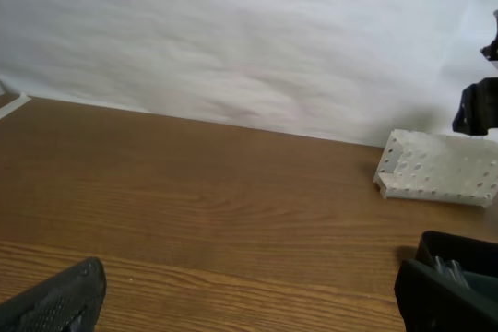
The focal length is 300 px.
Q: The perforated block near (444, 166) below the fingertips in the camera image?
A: No.
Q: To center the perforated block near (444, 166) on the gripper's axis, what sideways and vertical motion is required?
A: 278 millimeters to the right, 118 millimeters down.
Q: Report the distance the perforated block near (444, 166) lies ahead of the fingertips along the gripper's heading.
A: 328 millimeters.
